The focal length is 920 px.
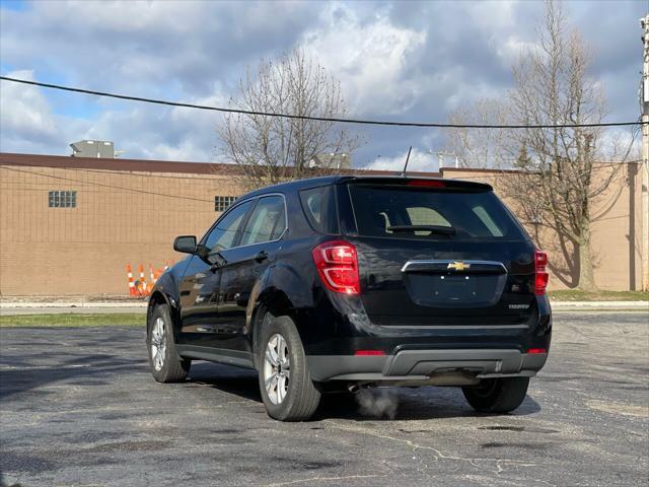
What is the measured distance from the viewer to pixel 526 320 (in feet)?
22.4

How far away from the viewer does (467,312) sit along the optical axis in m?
6.56

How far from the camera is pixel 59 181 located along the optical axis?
128 ft

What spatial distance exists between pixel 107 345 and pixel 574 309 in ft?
63.7

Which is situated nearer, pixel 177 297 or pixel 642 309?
pixel 177 297

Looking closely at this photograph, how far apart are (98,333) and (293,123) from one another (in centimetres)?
2054

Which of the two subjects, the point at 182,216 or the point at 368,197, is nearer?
the point at 368,197

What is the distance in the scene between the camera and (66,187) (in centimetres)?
3909

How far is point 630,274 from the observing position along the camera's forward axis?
42188mm

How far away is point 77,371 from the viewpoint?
10250 mm

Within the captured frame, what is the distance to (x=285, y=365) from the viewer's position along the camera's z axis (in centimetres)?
692

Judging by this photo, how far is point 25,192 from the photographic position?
38.5m

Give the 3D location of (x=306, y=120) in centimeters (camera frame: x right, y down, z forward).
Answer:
(-69, -481, 3591)

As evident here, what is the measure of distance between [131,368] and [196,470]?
5563 mm

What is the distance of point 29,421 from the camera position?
6.98 meters

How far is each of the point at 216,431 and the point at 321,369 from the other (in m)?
0.87

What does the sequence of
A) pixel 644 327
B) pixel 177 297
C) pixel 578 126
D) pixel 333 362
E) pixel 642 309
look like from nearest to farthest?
pixel 333 362
pixel 177 297
pixel 644 327
pixel 642 309
pixel 578 126

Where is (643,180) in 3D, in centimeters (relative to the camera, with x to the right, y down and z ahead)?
(1331, -264, 3841)

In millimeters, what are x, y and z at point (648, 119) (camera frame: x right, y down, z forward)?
(13245, -5078, 37625)

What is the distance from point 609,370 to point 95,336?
8.58m

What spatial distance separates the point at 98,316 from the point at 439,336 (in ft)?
56.9

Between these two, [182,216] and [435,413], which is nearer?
[435,413]

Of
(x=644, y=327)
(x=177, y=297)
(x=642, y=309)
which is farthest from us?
(x=642, y=309)
